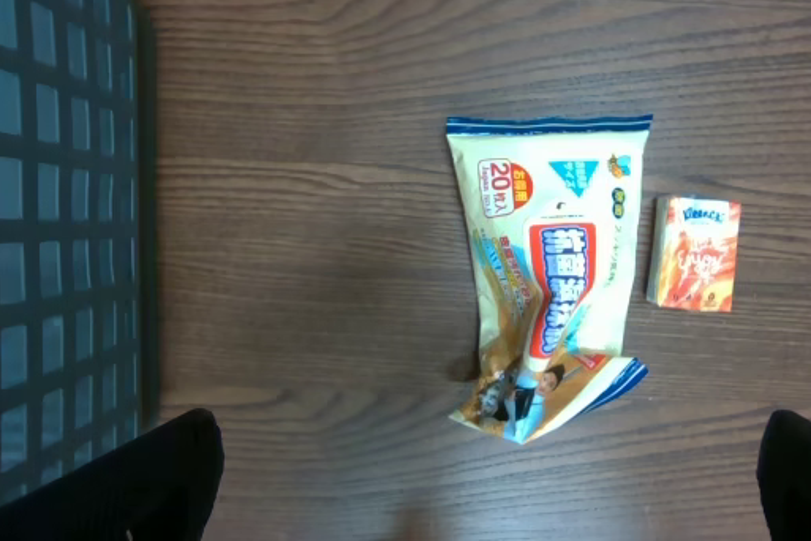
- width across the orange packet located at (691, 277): 2.1 in
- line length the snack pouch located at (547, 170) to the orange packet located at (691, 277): 4.7 in
